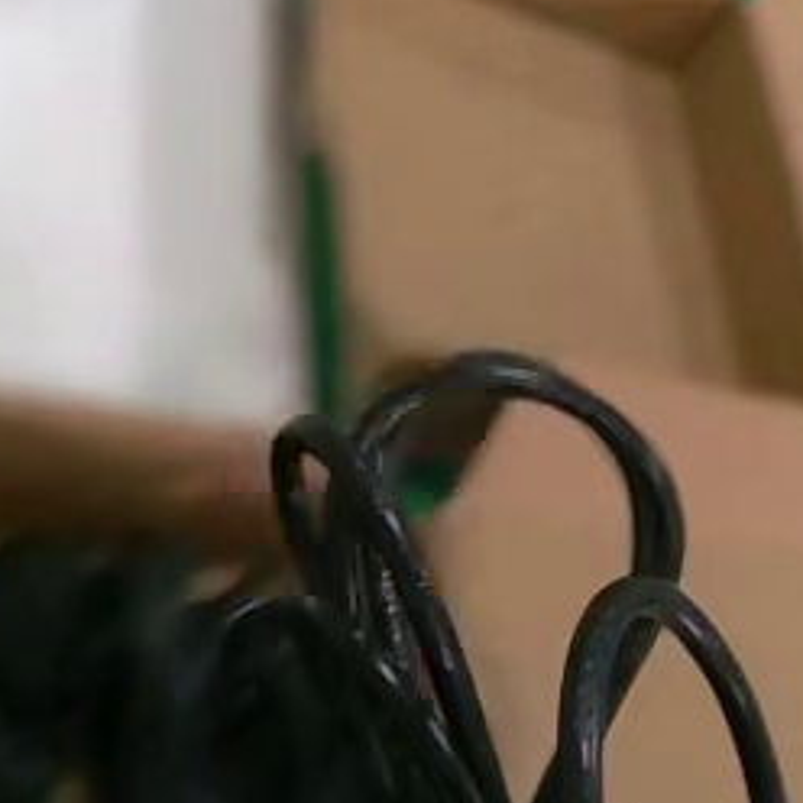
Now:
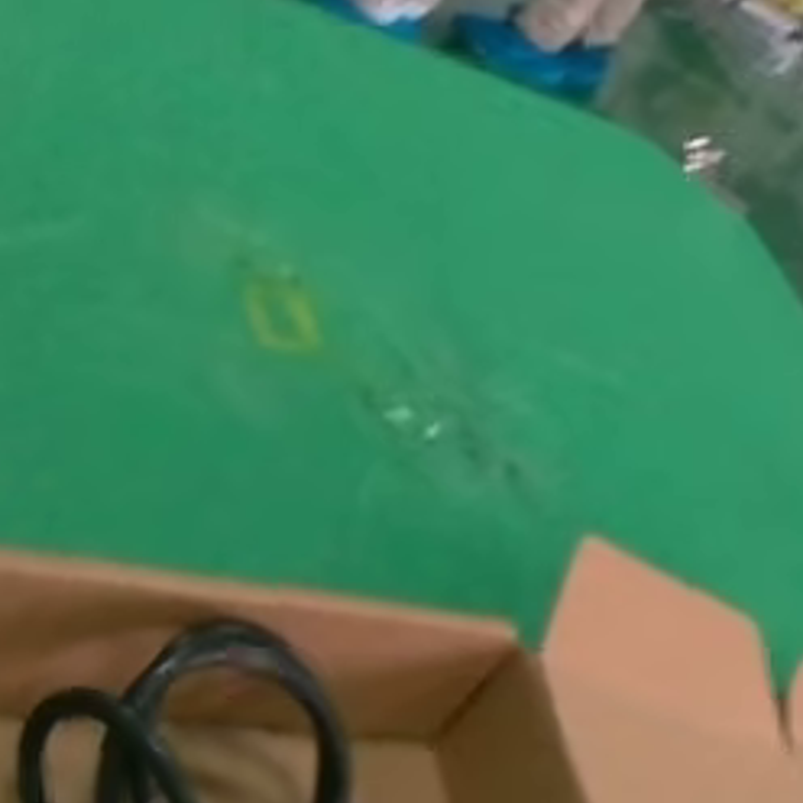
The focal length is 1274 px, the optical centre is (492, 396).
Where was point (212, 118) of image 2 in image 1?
out of view
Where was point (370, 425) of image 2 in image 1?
out of view
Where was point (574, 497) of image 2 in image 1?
out of view
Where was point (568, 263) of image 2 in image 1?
out of view
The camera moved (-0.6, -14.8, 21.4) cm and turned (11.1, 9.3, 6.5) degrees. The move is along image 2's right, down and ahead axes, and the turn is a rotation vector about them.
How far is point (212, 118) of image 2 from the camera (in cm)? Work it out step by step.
Match in image 1: out of view, so can't triangulate
Depth ~ 60.1 cm
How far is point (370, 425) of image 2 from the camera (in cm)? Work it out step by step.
Match in image 1: out of view, so can't triangulate
Depth ~ 50.6 cm
